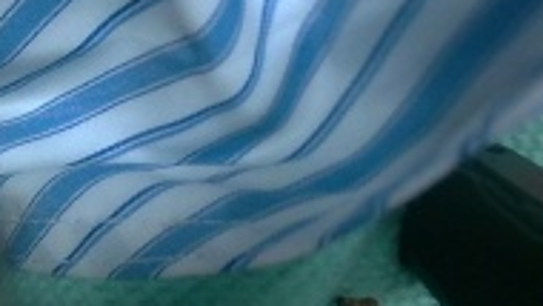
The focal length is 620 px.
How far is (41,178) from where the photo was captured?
8.6cm

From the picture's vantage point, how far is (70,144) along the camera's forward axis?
0.09 m

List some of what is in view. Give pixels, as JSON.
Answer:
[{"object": "striped cloth", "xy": [178, 18]}]

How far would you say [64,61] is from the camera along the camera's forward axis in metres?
0.09

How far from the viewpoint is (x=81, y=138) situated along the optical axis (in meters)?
0.09

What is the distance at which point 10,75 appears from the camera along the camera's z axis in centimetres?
8.6

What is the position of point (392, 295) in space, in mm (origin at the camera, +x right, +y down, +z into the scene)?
(19, 23, 104)

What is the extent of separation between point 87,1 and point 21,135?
2.2cm

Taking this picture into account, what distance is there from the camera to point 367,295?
0.341 feet

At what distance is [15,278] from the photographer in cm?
8.7

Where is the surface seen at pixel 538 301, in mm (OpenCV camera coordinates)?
(30, 18, 80)

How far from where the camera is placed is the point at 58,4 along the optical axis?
3.35 inches
